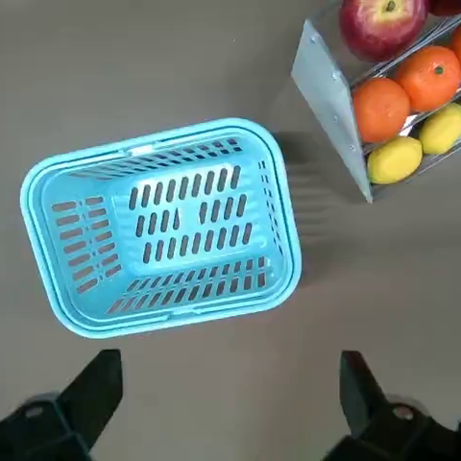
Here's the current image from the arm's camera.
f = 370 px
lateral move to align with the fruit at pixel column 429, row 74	20.7 centimeters right
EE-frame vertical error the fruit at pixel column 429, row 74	20.1 centimeters up
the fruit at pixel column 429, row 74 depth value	42.8 centimeters
